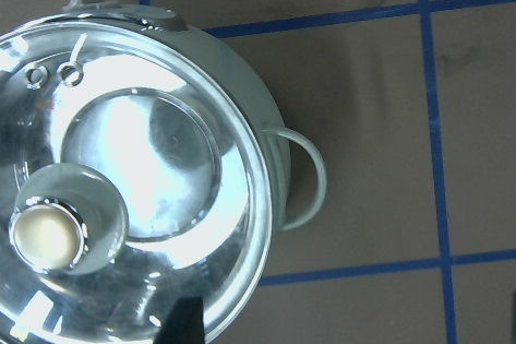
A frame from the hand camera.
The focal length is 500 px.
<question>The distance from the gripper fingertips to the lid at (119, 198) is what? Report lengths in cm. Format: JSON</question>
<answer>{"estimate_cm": 19.7}</answer>
